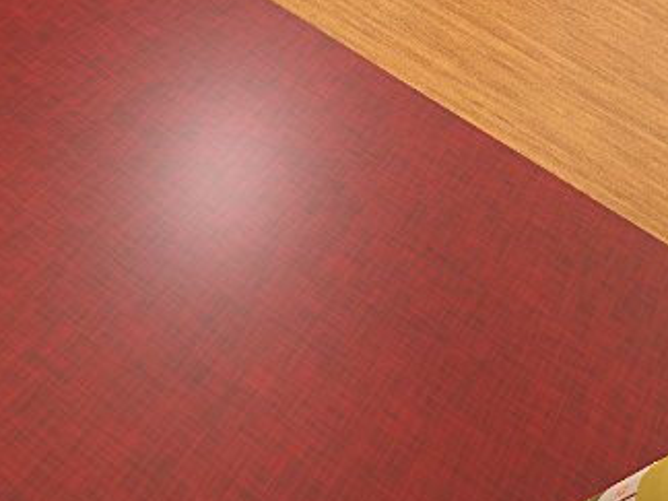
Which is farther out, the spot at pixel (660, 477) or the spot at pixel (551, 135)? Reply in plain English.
Comparing how far the spot at pixel (660, 477) and the spot at pixel (551, 135) are from the camera, the farther is the spot at pixel (551, 135).
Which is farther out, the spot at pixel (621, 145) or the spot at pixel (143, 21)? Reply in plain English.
Comparing how far the spot at pixel (621, 145) and the spot at pixel (143, 21) are from the camera, the farther is the spot at pixel (621, 145).
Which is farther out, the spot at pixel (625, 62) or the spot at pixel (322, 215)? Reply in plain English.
Comparing how far the spot at pixel (625, 62) and the spot at pixel (322, 215) are from the camera, the farther is the spot at pixel (625, 62).
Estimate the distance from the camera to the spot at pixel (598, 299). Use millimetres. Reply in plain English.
The estimated depth of the spot at pixel (598, 299) from the camera is 455 mm.
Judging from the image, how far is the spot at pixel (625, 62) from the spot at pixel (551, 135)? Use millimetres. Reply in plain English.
The Euclidean distance from the spot at pixel (625, 62) to the spot at pixel (551, 135) measures 370 mm.
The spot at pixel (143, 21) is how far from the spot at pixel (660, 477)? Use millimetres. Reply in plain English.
A straight line from the spot at pixel (660, 477) to the spot at pixel (143, 21) would be 336 mm long.
